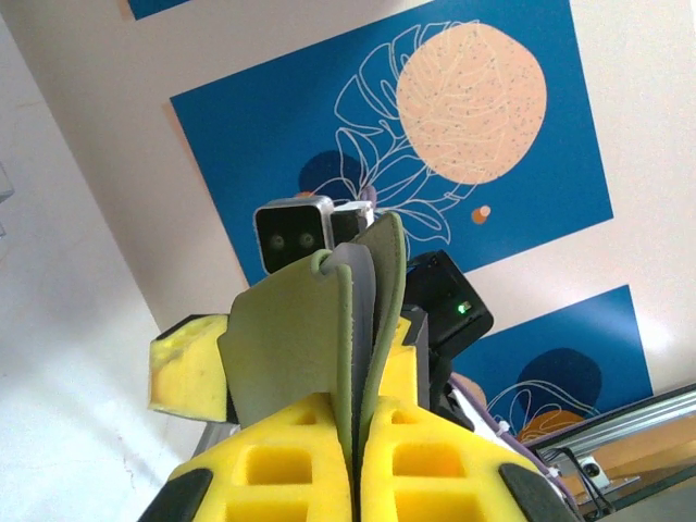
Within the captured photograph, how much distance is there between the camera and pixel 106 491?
41.1 centimetres

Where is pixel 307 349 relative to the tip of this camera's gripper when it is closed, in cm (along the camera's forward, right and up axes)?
(1.7, -1.2, 1.2)

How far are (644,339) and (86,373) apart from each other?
35.12 inches

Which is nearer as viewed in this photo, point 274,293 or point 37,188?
point 274,293

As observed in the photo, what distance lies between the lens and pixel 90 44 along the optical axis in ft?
1.992

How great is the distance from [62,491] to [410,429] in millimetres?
424

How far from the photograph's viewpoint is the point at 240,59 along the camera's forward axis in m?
0.629

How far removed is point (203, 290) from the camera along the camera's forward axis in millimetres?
698

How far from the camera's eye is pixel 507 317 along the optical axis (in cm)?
75.3

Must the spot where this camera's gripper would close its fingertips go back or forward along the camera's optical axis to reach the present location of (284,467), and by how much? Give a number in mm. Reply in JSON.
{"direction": "back", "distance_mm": 22}

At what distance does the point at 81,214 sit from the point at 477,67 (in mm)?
599

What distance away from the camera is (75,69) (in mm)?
612

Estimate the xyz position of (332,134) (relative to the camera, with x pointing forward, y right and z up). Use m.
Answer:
(0.662, -0.025, 0.195)

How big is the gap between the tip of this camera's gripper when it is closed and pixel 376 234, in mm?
42

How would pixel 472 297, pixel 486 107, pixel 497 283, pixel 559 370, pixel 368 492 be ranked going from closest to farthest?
pixel 368 492, pixel 472 297, pixel 486 107, pixel 497 283, pixel 559 370

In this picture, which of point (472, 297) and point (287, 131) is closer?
point (472, 297)

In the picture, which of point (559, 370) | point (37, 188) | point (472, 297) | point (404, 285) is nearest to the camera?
point (404, 285)

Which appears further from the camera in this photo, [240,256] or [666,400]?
[666,400]

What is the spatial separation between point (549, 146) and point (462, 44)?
0.214 m

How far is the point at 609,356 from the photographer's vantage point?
0.789 m

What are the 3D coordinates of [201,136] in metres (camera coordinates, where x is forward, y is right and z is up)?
(0.648, -0.223, 0.188)

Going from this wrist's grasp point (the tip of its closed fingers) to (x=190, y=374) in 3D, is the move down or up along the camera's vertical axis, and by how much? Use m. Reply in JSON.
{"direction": "down", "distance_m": 0.019}

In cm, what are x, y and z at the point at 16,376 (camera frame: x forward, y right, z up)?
(36.1, -28.3, -9.9)

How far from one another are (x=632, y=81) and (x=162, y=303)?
83.5cm

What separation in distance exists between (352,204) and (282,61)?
476 mm

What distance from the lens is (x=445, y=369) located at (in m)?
0.320

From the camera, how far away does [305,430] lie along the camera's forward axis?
0.245ft
